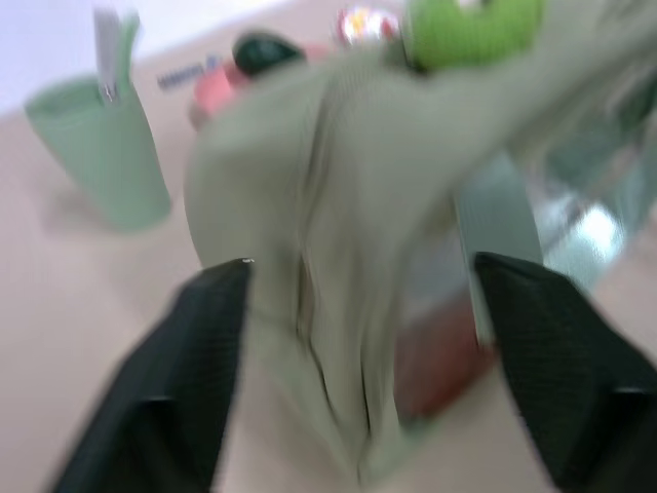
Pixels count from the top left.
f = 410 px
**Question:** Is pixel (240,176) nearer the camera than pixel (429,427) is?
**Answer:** yep

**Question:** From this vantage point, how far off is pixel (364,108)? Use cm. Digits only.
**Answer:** 11.3

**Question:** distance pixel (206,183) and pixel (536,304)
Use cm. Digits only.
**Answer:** 10.1

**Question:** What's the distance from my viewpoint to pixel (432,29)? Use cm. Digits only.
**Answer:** 12.6

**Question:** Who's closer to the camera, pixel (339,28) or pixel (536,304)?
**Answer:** pixel (536,304)

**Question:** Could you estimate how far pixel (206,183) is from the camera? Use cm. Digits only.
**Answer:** 13.1

